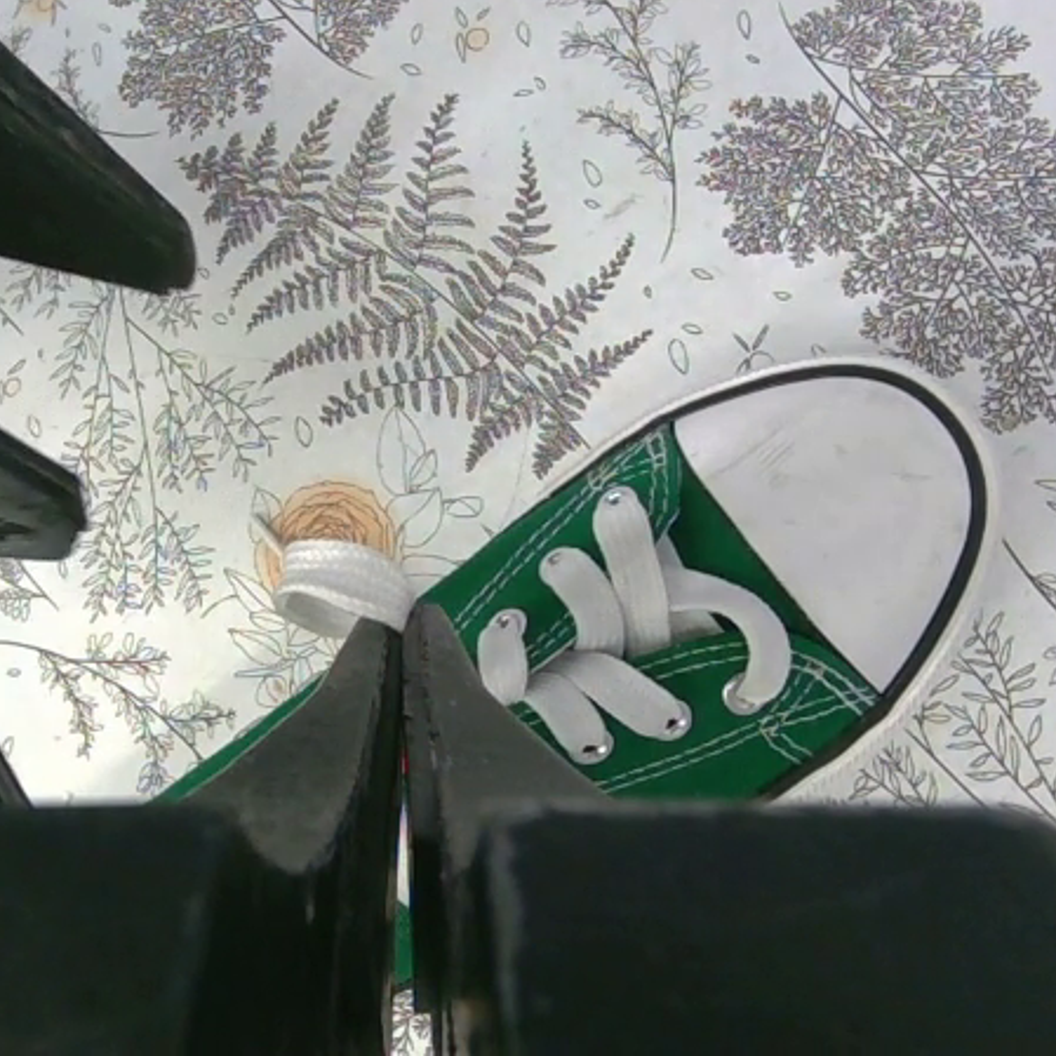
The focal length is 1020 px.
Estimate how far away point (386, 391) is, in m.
0.289
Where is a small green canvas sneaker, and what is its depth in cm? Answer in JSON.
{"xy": [709, 610], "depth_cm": 20.6}
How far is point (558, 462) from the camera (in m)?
0.272
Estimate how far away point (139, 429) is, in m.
0.307
